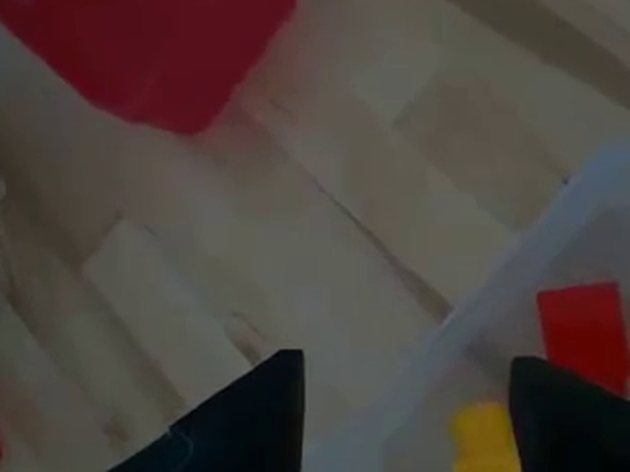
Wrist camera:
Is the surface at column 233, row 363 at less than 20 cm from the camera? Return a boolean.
false
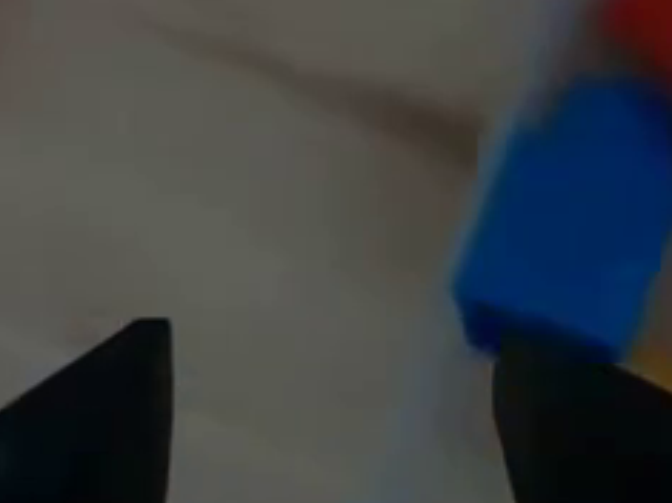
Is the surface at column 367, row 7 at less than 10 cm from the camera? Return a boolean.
false
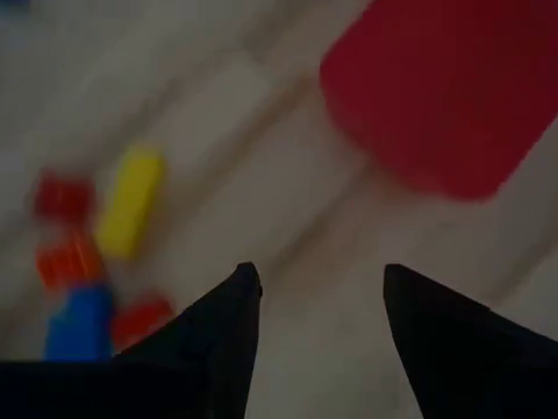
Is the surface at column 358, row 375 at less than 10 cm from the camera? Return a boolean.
false
